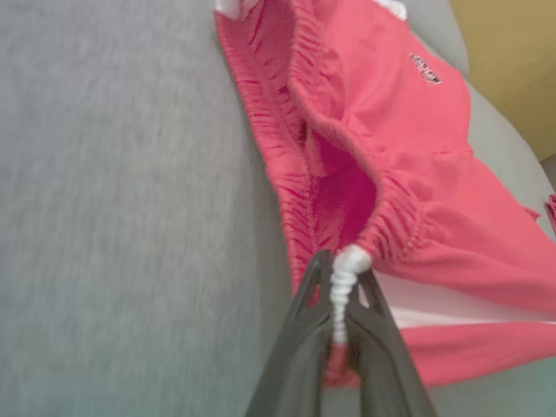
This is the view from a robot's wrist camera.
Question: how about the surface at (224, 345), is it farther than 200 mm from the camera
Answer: no

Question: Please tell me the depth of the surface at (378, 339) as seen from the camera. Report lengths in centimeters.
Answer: 7.1 cm

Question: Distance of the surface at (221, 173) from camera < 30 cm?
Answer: yes

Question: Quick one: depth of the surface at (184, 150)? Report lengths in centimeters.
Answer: 14.4 cm

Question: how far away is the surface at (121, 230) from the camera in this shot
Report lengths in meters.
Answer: 0.121 m

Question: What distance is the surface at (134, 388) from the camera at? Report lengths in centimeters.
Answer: 10.5 cm

